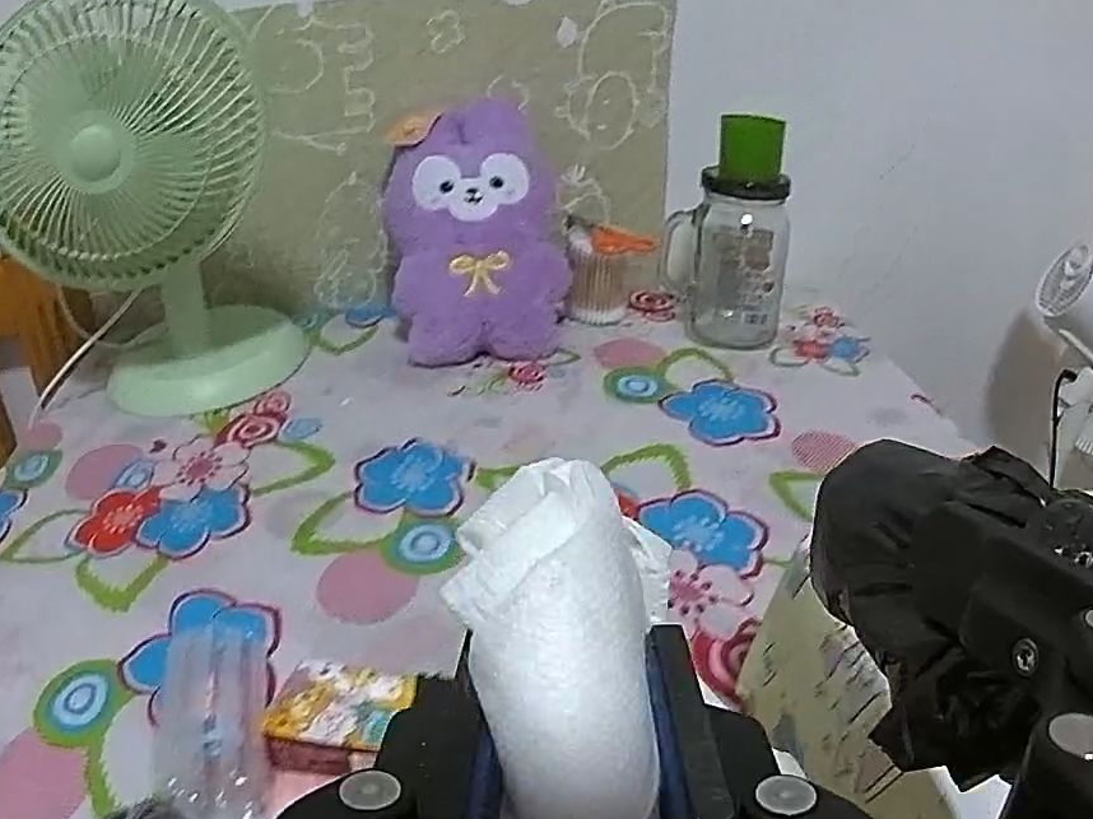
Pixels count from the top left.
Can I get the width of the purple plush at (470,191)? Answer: I'd say 12.9 cm.
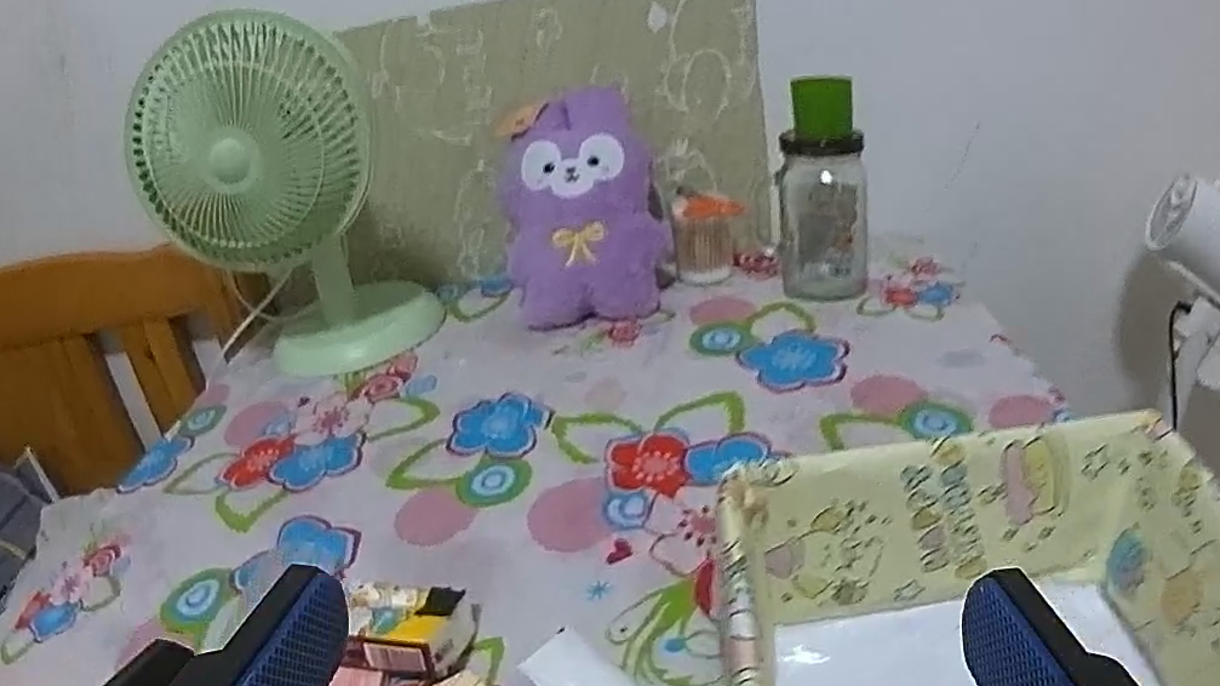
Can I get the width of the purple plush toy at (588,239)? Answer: I'd say 12.7 cm.
